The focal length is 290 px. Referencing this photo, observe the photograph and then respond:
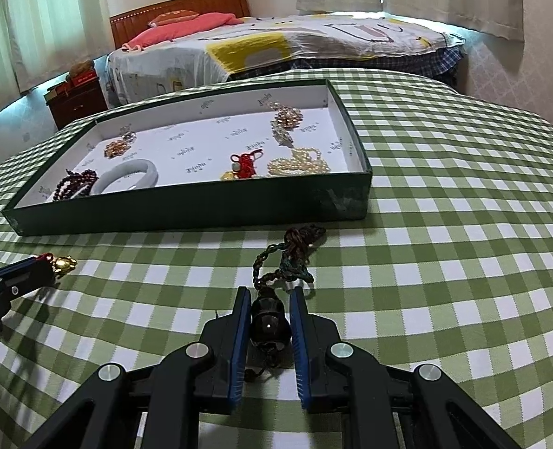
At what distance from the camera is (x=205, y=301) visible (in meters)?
0.145

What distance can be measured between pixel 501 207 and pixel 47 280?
1.107ft

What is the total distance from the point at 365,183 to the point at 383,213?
0.037 metres

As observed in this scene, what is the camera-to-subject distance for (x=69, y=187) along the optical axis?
9.42 inches

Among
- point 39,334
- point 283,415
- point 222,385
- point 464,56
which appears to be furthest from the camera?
point 464,56

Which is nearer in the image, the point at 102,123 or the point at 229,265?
the point at 229,265

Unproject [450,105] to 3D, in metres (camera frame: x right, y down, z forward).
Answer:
(0.253, -0.173, 0.334)

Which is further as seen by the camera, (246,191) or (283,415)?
(246,191)

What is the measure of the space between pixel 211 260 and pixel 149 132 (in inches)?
10.14

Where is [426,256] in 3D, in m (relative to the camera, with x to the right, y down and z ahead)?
(0.087, 0.019, 0.150)

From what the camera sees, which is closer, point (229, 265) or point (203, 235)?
point (229, 265)

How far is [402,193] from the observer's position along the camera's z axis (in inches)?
7.65

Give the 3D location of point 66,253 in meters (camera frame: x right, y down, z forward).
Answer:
(-0.168, 0.023, 0.184)

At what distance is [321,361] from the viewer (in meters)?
0.073

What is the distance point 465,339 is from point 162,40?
2.291m

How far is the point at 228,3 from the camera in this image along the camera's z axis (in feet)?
7.257

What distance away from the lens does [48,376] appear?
107 mm

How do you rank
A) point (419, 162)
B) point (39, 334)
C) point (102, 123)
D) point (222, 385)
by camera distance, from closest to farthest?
point (222, 385) → point (39, 334) → point (419, 162) → point (102, 123)

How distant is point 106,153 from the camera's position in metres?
0.307

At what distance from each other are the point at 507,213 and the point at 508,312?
92mm

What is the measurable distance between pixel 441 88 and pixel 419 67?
766 mm

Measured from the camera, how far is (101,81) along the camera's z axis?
1.840m

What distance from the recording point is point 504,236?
15.1cm
